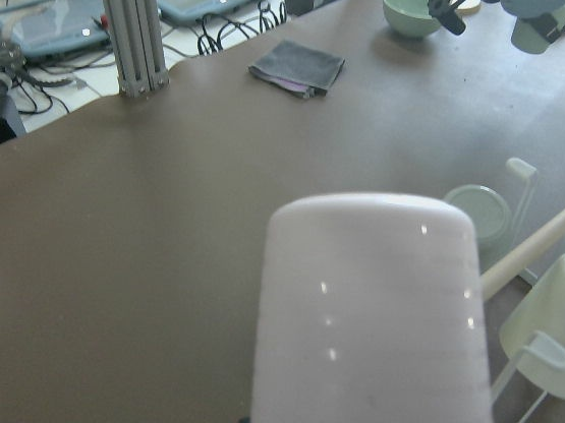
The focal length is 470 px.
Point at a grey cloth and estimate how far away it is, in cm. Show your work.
Pixel: (306, 71)
Edge pixels: (261, 57), (333, 81)
Size in the image = √((333 - 261)² + (81 - 57)²) = 76 px
True size ≈ 13.0 cm
Distance from the camera = focal length · true size / size in the image = 470 · 13.0 / 76 = 80.4 cm
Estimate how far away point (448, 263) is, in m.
0.114
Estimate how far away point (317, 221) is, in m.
0.120
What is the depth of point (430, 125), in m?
0.725
